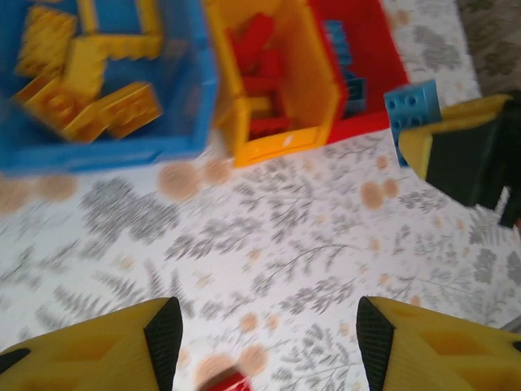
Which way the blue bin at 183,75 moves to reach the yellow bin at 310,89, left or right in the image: right.
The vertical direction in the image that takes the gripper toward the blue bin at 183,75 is up.
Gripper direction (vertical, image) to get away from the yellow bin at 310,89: down.
